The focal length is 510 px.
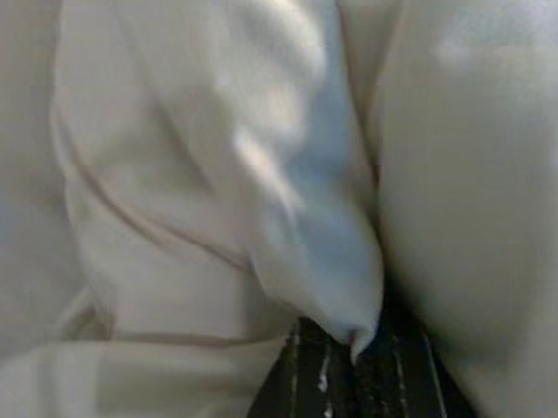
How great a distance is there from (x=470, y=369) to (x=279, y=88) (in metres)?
0.051

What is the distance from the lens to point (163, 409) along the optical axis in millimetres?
96

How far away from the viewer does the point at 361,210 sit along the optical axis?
3.10 inches

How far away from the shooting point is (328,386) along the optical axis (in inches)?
2.75

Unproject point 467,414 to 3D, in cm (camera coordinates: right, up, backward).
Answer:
(2.6, -2.8, -6.8)

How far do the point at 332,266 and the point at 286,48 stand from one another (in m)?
0.034

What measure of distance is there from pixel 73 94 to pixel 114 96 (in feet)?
0.046

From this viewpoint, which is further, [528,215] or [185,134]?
[185,134]

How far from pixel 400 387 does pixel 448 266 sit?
19 mm

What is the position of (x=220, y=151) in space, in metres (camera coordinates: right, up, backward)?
(-0.009, 0.009, -0.080)

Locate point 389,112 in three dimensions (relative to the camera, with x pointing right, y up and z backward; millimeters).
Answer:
(17, 15, -78)

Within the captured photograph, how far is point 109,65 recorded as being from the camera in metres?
0.101

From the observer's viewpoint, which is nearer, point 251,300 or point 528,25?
point 528,25

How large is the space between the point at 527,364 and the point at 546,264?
0.015m

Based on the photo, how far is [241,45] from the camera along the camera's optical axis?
0.077 meters

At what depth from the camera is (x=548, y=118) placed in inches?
2.51

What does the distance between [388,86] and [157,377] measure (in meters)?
0.069

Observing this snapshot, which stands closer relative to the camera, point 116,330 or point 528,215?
point 528,215

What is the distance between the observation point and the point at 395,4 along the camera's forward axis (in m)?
0.075

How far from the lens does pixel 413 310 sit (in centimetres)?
8.0

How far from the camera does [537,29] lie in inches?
2.60
